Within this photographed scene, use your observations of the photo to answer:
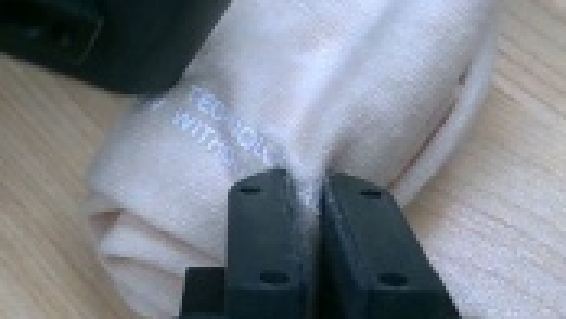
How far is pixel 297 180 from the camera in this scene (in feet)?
0.315

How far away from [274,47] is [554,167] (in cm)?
5.8

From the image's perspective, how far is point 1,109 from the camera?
145 mm

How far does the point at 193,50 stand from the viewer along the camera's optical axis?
89mm

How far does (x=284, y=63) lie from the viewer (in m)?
0.100

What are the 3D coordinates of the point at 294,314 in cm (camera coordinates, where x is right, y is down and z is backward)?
(0.1, 1.6, -7.1)

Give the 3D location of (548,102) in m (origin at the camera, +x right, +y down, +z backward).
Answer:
(0.049, -0.010, -0.136)

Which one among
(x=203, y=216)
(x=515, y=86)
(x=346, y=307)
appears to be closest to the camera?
(x=346, y=307)

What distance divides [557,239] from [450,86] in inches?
1.55

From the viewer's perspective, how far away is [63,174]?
0.135m

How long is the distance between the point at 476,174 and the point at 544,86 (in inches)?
0.97

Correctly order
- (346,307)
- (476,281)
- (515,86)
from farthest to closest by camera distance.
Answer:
(515,86), (476,281), (346,307)

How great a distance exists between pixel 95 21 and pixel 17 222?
0.211ft

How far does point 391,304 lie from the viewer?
0.070 m

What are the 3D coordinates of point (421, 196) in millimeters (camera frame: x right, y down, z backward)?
(24, 7, -125)

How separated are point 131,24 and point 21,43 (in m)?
0.013

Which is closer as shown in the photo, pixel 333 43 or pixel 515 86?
pixel 333 43

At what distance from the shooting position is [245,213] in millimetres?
85

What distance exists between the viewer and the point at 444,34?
0.094 meters

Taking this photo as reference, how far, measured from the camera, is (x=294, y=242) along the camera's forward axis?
79mm

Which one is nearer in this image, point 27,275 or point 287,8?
point 287,8
